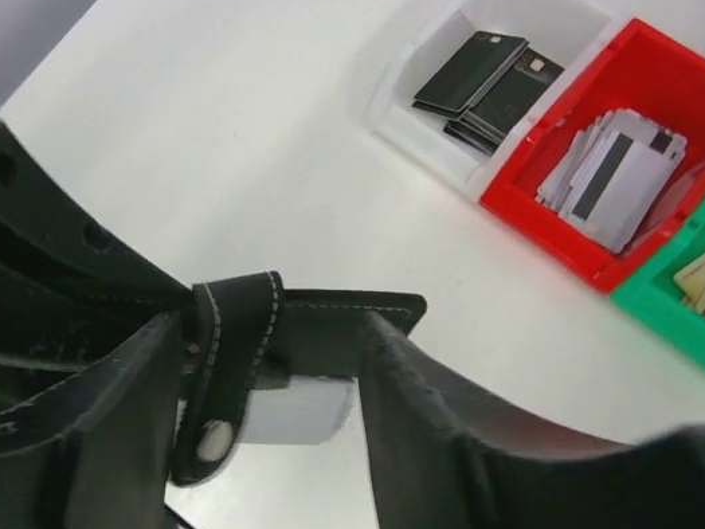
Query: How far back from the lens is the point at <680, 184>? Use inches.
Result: 18.5 in.
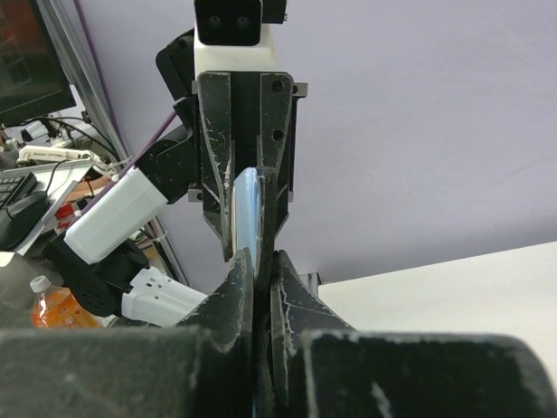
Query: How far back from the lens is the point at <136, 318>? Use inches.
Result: 20.6 in.
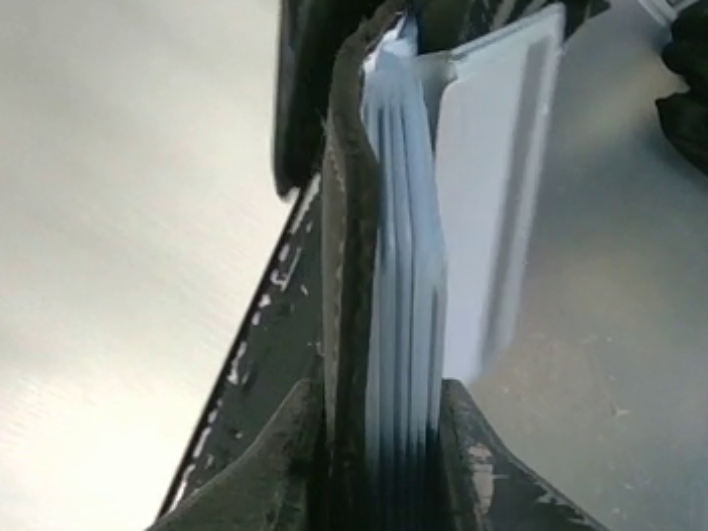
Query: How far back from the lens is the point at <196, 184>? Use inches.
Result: 19.5 in.
